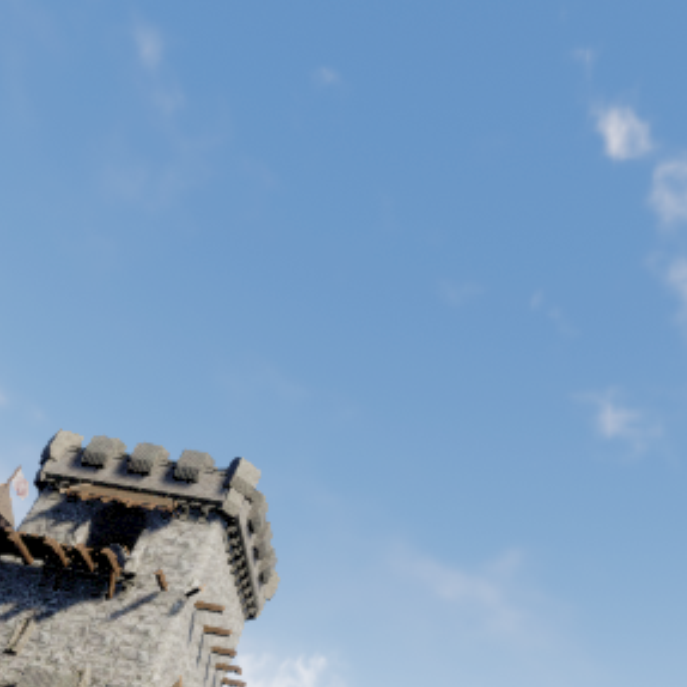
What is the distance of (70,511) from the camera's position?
38.7m

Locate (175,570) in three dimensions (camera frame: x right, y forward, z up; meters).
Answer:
(-8.03, 35.63, -11.20)

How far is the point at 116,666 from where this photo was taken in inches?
1253

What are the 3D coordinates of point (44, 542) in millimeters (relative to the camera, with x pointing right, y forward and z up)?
(-13657, 34581, -9434)

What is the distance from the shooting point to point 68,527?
124 feet

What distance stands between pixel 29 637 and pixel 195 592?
24.5 feet

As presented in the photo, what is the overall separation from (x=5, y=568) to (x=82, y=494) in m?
5.07

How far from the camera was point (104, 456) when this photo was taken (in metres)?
40.4

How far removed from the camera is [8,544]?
3601 cm

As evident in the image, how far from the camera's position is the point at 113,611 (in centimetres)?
3399

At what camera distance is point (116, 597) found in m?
34.6

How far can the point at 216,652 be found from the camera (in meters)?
37.8

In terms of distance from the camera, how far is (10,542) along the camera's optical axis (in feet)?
115

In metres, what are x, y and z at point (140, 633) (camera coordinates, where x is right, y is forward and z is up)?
(-9.19, 33.07, -13.30)

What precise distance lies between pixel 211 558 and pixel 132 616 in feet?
15.7
